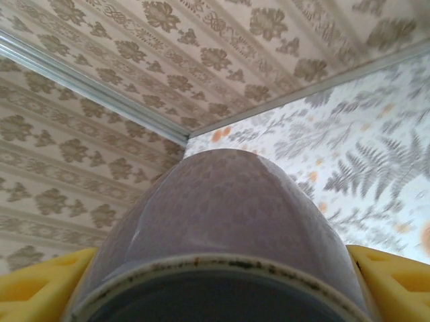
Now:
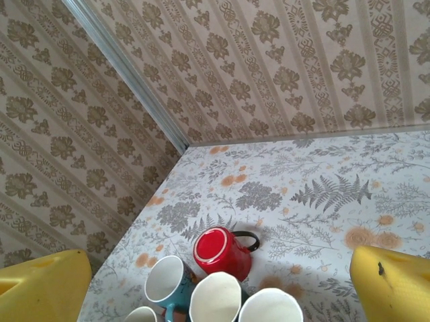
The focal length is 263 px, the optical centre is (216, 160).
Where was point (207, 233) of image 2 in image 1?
hidden
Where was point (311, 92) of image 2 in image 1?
[308, 27]
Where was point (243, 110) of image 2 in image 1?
[230, 80]
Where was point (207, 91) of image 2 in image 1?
[178, 74]
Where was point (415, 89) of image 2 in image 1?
out of view
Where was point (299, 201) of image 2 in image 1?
[338, 189]
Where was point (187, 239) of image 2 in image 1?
hidden
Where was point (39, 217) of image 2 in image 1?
hidden
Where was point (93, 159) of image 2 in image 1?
[91, 196]
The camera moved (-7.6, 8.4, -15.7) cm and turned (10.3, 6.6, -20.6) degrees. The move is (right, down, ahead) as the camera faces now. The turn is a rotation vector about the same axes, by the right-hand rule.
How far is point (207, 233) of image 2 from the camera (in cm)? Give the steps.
In image 1: hidden, so can't triangulate
Depth ≈ 50.7 cm
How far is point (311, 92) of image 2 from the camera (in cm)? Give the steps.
In image 1: (308, 27)
Lens distortion: small
Without the rotation = (308, 27) rotated by (-10.3, -6.6, 20.6) degrees = (300, 116)
Parallax in y = 116 − 92 = 24 px
Pixels from centre = 116 − 160 = -44 px
Depth = (focal length × move down − pixels from centre × move ahead) ÷ parallax = (263 × 8.4 − (-44) × (-15.7)) ÷ 24 = (2209.2 − 690.8) ÷ 24 = 1518.4 ÷ 24 = 63.3 cm
